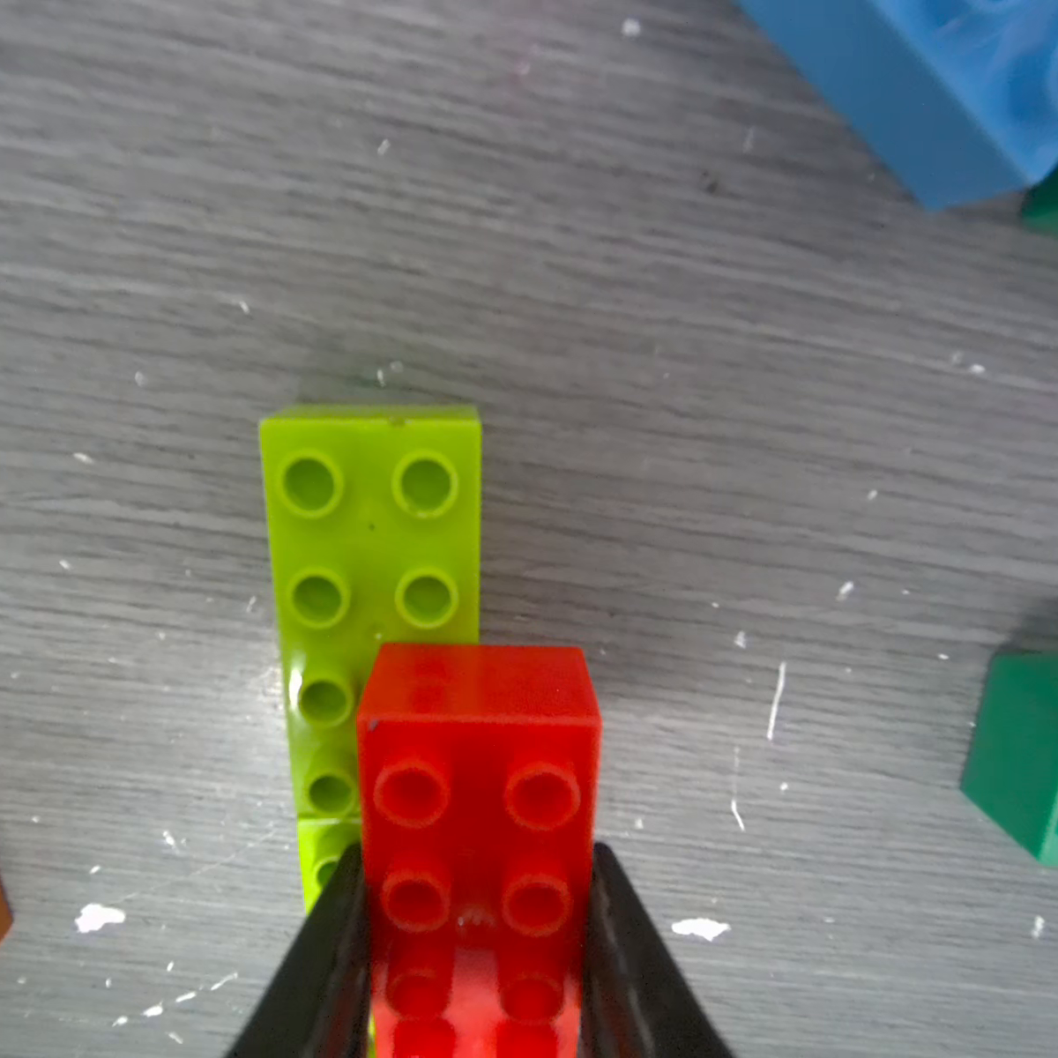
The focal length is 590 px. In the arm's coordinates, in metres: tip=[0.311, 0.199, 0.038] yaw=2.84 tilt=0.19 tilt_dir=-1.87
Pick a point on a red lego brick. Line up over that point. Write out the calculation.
Red lego brick: pixel (481, 721)
Spot straight below the gripper: (486, 871)
Gap right in the picture ≈ -0.001 m
Gap up in the picture ≈ 0.033 m
Picture right, in the arm's axes = (cos(yaw), sin(yaw)) = (cos(2.84), sin(2.84)) = (-0.955, 0.297)
Picture up, in the arm's axes = (-sin(yaw), cos(yaw)) = (-0.297, -0.955)
Move = gap right * picture right + gap up * picture up = -0.001 * (-0.955, 0.297) + 0.033 * (-0.297, -0.955) = (-0.009, -0.032) m
Target = tip + move = (0.311, 0.199) + (-0.009, -0.032) = (0.302, 0.167) m
Distance to move = sqrt((-0.009)^2 + (-0.032)^2) = 0.033 m
Lined up to begin with (within 0.02 m)? 0.033 >= 0.02, so no
